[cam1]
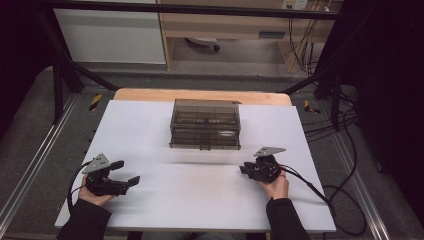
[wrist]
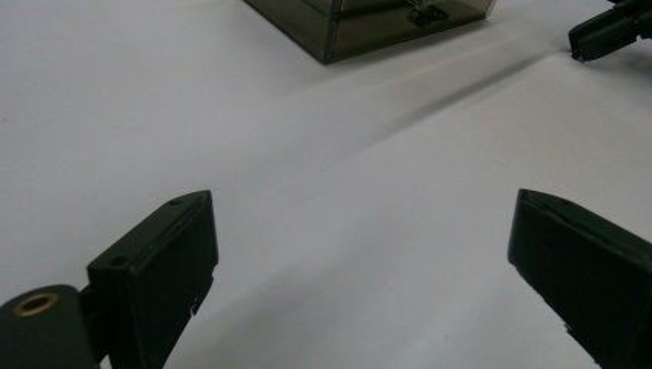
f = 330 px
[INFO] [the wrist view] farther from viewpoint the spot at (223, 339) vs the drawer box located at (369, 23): The drawer box located at (369, 23)
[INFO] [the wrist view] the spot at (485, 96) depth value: 25.9 cm
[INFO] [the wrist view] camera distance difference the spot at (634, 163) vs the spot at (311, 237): 7.6 cm
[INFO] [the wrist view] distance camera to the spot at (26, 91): 18.8 cm
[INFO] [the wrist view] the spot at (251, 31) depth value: 27.0 cm
